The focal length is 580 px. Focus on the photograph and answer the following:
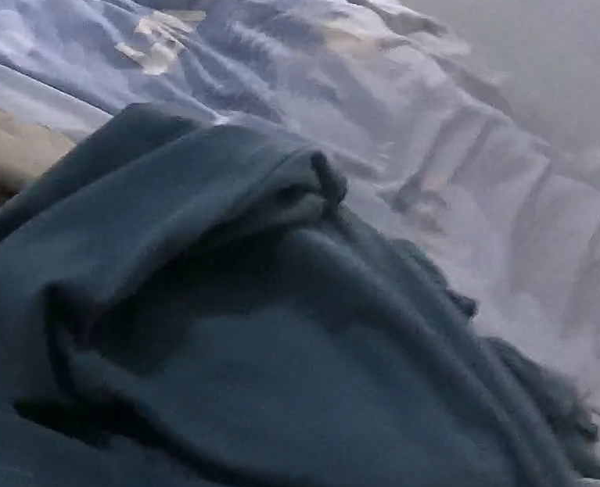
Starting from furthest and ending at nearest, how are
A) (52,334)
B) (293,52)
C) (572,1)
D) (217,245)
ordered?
1. (572,1)
2. (293,52)
3. (217,245)
4. (52,334)

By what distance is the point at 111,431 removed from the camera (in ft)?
0.455

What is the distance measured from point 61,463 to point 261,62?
2.155ft

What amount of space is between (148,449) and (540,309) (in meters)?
0.674

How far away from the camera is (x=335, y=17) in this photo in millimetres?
798

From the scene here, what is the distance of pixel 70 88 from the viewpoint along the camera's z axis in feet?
1.555

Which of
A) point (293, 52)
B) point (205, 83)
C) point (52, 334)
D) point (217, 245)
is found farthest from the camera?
point (293, 52)

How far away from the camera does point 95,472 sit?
0.127 meters

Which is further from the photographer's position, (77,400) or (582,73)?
(582,73)

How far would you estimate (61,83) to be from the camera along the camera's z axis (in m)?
0.471

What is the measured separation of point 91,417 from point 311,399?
5.9cm

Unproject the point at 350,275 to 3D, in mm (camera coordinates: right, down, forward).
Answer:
(15, 9, 169)

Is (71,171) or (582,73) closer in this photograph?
(71,171)

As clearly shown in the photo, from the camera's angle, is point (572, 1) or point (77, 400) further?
point (572, 1)

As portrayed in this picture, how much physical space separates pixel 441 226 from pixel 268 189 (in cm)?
57.6

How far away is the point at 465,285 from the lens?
0.650 metres

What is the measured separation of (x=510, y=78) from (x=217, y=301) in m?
1.065

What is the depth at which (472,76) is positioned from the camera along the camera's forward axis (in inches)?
38.47

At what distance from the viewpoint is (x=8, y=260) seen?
0.143 m

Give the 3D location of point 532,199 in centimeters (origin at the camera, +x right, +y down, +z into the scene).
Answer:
(33.2, -7.5, 80.1)

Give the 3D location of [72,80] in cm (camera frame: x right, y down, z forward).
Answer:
(-19.7, -15.4, 48.3)

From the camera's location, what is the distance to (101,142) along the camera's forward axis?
0.571ft

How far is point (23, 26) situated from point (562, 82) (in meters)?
1.102
